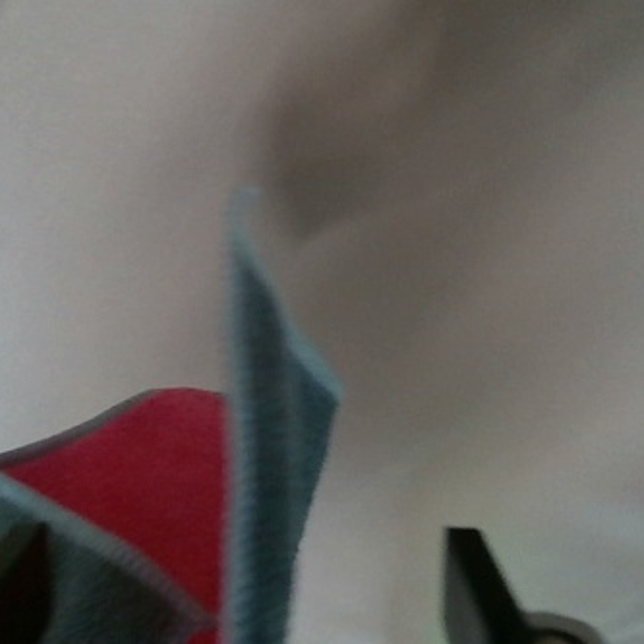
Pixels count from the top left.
Q1. If the gripper moves 8cm in the direction it points, is it still short of the cloth @ x=161, y=486, or not? (yes/no)
A1. No

Q2. left or right of the jaws: the cloth @ x=161, y=486
A2. Left

